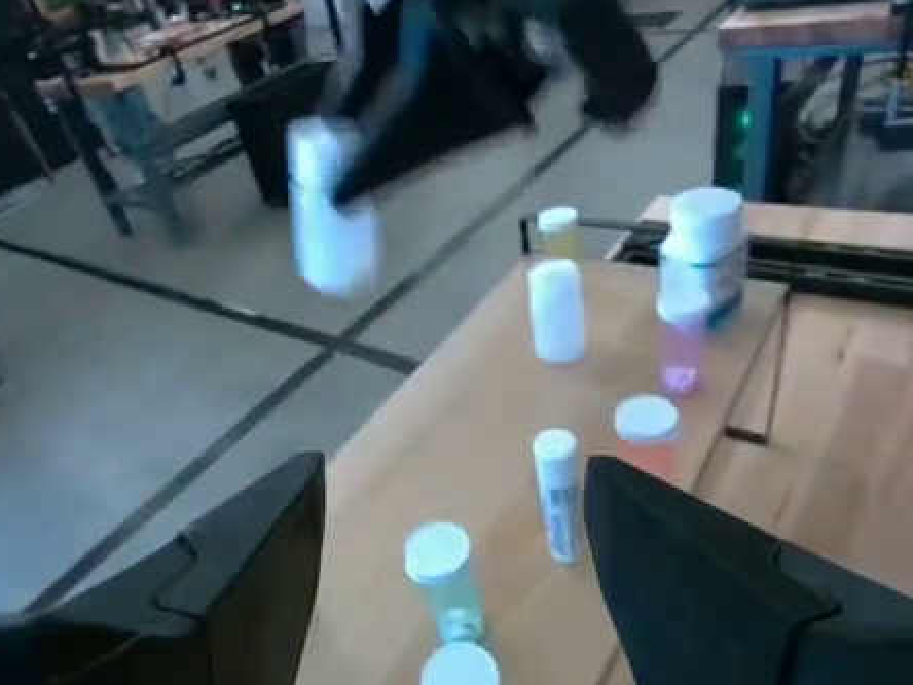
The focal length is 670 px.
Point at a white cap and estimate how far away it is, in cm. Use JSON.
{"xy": [459, 671], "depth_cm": 22.2}
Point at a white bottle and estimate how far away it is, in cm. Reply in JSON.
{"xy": [336, 231], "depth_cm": 26.9}
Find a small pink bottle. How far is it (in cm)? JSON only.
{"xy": [683, 303], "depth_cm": 41.3}
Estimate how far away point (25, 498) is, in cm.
202.9
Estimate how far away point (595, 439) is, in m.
0.371
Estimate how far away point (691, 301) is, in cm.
40.8
